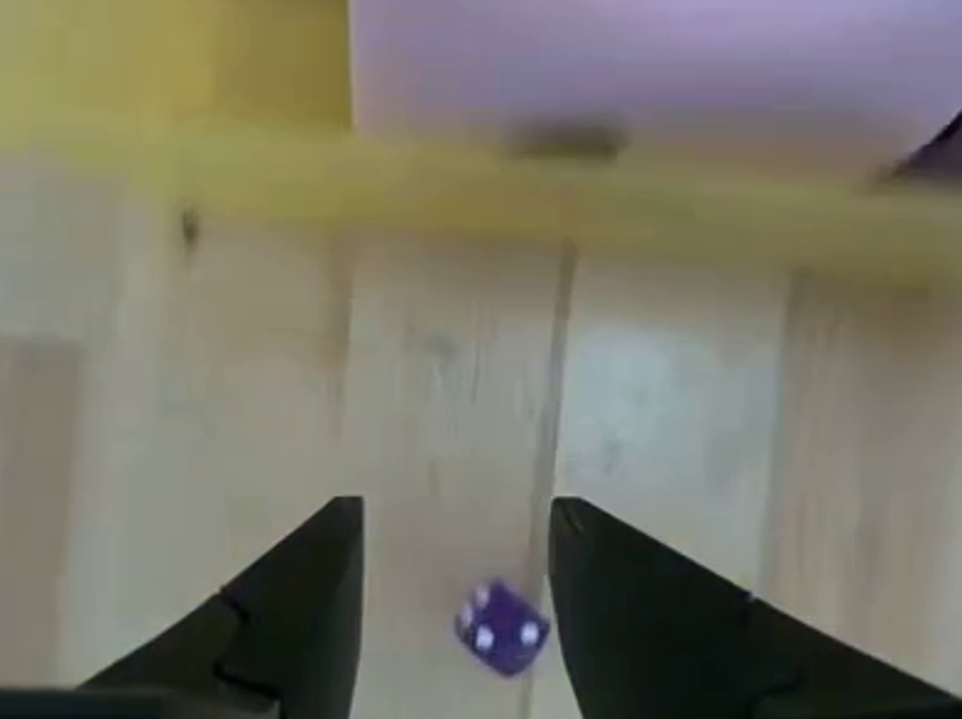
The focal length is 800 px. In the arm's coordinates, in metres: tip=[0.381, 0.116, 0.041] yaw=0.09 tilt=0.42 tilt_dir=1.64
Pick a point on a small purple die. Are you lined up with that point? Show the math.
Small purple die: at (505, 629)
Spot straight below the gripper: (435, 501)
Error right in the image ≈ 0.012 m
Error up in the image ≈ -0.022 m
Image right, in the arm's axes = (cos(yaw), sin(yaw)) = (cos(0.09), sin(0.09)) = (0.996, 0.090)
Image up, in the arm's axes = (-sin(yaw), cos(yaw)) = (-0.090, 0.996)
Move = error right × image right + error up × image up = 0.012 × (0.996, 0.090) + (-0.022) × (-0.090, 0.996) = (0.014, -0.021) m
Target = tip + move = (0.381, 0.116) + (0.014, -0.021) = (0.395, 0.095) m
Distance to move = √(0.014² + (-0.021)²) = 0.025 m
Lined up (within 0.02 m)? 0.025 ≥ 0.02, so no
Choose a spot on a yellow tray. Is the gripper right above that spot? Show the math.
Yellow tray: at (150, 59)
Spot straight below the gripper: (435, 501)
Error right in the image ≈ -0.057 m
Error up in the image ≈ 0.090 m
Image right, in the arm's axes = (cos(yaw), sin(yaw)) = (cos(0.09), sin(0.09)) = (0.996, 0.090)
Image up, in the arm's axes = (-sin(yaw), cos(yaw)) = (-0.090, 0.996)
Move = error right × image right + error up × image up = -0.057 × (0.996, 0.090) + 0.090 × (-0.090, 0.996) = (-0.065, 0.085) m
Target = tip + move = (0.381, 0.116) + (-0.065, 0.085) = (0.316, 0.201) m
Distance to move = √((-0.065)² + 0.085²) = 0.107 m
Lined up (within 0.02 m)? 0.107 ≥ 0.02, so no
